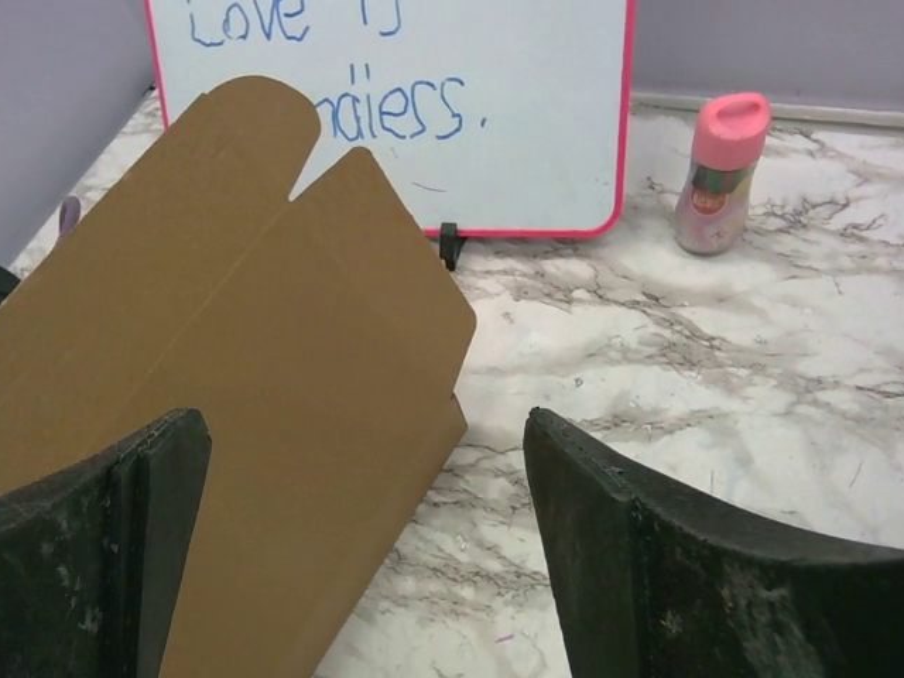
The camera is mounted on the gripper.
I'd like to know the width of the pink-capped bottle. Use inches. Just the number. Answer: 1.5
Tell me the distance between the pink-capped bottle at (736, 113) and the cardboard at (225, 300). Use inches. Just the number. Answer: 13.5
